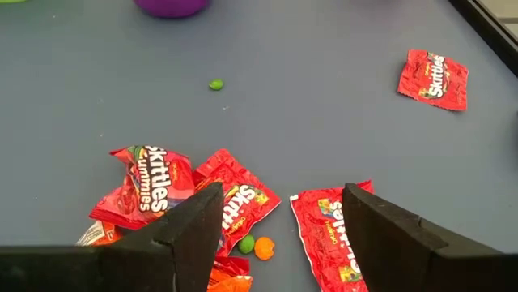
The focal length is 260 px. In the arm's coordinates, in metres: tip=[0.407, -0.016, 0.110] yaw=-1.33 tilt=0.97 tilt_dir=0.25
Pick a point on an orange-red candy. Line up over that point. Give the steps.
Orange-red candy: at (263, 248)
Going straight down, the gripper lands at: (274, 254)
Error right in the picture ~ -0.009 m
Error up in the picture ~ 0.003 m
Picture right, in the arm's axes = (cos(yaw), sin(yaw)) = (cos(-1.33), sin(-1.33)) = (0.238, -0.971)
Picture up, in the arm's axes = (-sin(yaw), cos(yaw)) = (0.971, 0.238)
Move = error right * picture right + error up * picture up = -0.009 * (0.238, -0.971) + 0.003 * (0.971, 0.238) = (0.001, 0.009) m
Target = tip + move = (0.407, -0.016) + (0.001, 0.009) = (0.408, -0.007) m
Length of the move = sqrt(0.001**2 + 0.009**2) = 0.009 m
Already lined up (within 0.02 m)? 0.009 < 0.02, so yes
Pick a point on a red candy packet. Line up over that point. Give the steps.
Red candy packet: at (434, 76)
Going straight down, the gripper lands at: (274, 254)
Error right in the picture ~ 0.191 m
Error up in the picture ~ 0.194 m
Picture right, in the arm's axes = (cos(yaw), sin(yaw)) = (cos(-1.33), sin(-1.33)) = (0.238, -0.971)
Picture up, in the arm's axes = (-sin(yaw), cos(yaw)) = (0.971, 0.238)
Move = error right * picture right + error up * picture up = 0.191 * (0.238, -0.971) + 0.194 * (0.971, 0.238) = (0.234, -0.139) m
Target = tip + move = (0.407, -0.016) + (0.234, -0.139) = (0.641, -0.155) m
Length of the move = sqrt(0.234**2 + (-0.139)**2) = 0.272 m
Already lined up (within 0.02 m)? 0.272 >= 0.02, so no
